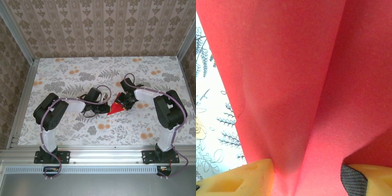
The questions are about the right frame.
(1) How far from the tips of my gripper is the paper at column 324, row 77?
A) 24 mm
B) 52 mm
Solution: B)
